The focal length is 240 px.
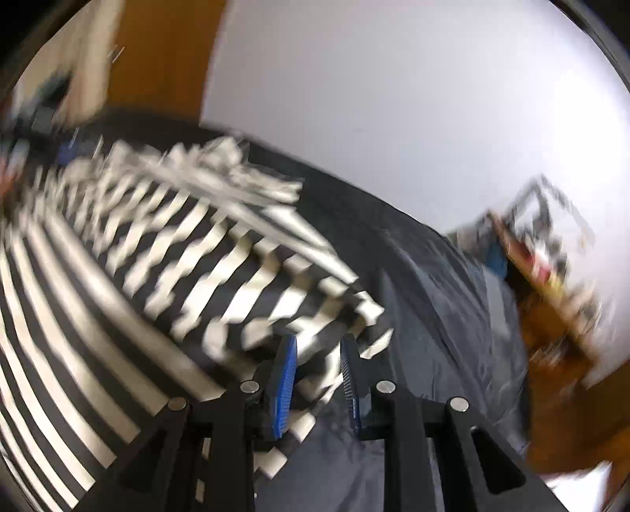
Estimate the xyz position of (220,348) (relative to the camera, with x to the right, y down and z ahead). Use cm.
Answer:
(-6.0, 4.3, 13.8)

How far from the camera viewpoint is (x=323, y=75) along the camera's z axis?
41.74 inches

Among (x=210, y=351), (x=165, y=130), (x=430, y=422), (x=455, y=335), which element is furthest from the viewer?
(x=165, y=130)

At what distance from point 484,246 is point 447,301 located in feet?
4.101

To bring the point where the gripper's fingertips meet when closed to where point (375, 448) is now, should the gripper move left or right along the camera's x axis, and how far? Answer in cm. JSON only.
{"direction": "right", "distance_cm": 3.9}

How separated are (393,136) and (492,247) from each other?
0.852m

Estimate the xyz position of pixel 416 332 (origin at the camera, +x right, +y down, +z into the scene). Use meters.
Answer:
(0.095, 0.052, 0.216)

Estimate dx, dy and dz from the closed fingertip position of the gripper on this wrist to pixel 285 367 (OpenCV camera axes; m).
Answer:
(-0.013, -0.002, -0.041)

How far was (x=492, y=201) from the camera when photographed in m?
1.161

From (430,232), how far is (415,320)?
190mm

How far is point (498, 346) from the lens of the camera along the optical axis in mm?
248

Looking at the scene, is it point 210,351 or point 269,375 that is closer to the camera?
point 269,375

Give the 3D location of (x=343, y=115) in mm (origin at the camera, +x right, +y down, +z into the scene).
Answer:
(153, -965, 1204)

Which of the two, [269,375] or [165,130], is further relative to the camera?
[165,130]

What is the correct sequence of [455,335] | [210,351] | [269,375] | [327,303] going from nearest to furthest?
[269,375]
[210,351]
[327,303]
[455,335]

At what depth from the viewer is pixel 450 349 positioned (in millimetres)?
217

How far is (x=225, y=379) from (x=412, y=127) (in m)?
1.464

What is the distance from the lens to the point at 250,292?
0.164m

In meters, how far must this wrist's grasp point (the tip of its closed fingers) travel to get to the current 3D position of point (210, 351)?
0.068

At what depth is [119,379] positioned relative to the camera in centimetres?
10.5

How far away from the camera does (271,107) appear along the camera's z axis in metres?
1.292

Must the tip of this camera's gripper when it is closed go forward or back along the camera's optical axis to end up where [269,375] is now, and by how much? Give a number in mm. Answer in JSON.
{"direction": "back", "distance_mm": 45}

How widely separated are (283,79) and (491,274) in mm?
1546

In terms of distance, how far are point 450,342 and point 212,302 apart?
22.8 cm

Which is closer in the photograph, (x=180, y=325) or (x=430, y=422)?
(x=430, y=422)

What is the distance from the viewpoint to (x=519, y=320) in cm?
30.6

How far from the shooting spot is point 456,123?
3.222ft
